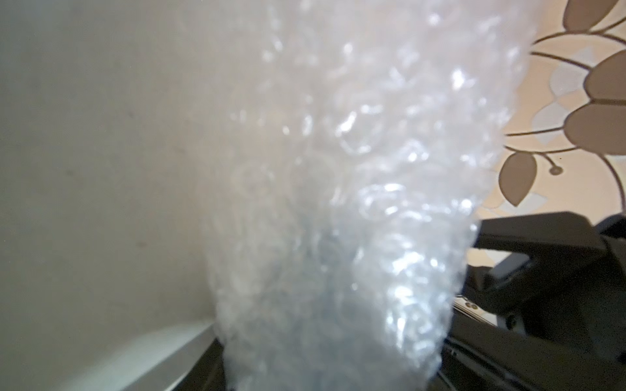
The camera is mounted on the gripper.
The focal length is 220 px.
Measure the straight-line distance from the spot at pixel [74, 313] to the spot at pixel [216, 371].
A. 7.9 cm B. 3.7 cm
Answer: B
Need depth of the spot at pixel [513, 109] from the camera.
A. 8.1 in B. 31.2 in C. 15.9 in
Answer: C
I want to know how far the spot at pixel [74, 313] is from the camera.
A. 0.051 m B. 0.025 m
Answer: A
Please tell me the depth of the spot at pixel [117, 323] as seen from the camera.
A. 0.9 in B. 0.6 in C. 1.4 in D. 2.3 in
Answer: D
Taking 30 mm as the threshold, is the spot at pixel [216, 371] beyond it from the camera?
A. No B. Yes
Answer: B
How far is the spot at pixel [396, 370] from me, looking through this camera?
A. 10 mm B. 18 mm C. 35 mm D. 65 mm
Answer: D
